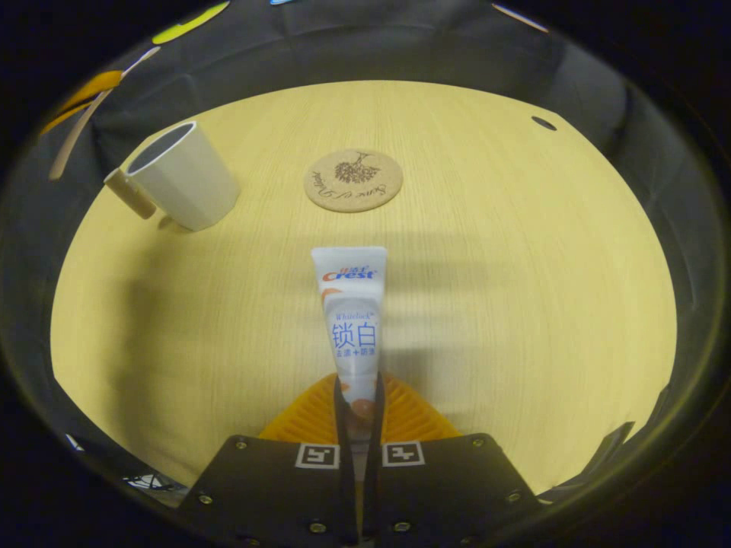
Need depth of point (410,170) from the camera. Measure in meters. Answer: 0.236 meters or so.
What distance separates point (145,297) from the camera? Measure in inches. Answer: It's about 7.5 inches away.
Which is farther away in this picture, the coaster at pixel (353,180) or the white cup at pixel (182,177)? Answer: The coaster is the more distant one.
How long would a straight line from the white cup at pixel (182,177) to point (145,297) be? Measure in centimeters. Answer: Somewhere around 15.3 centimeters.
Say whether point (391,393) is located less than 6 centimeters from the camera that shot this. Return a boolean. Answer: false
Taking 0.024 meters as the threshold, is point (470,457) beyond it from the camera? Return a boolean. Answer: true
